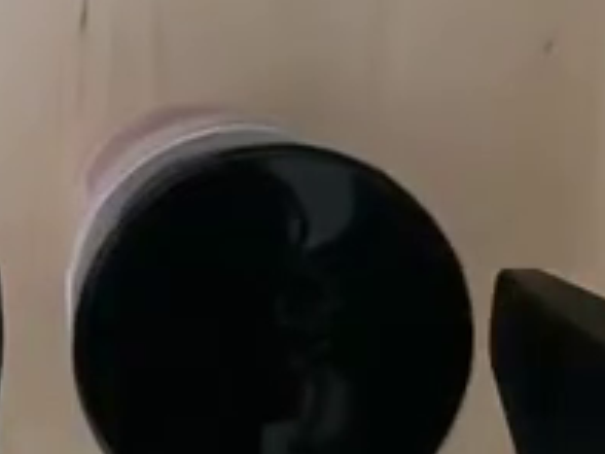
Which has the larger distance to the camera, the spot at pixel (118,140) or the spot at pixel (424,421)? the spot at pixel (118,140)
Which has the larger distance to the camera, the spot at pixel (581,270) or the spot at pixel (38,38)? the spot at pixel (581,270)
Which has the larger distance to the camera, the spot at pixel (387,44) or the spot at pixel (504,353)? the spot at pixel (387,44)
What distance separates the spot at pixel (208,118) from the camera? (in mm) 213 mm
Distance from the spot at pixel (504,353) to the spot at pixel (208,118)? (in mm) 117 mm
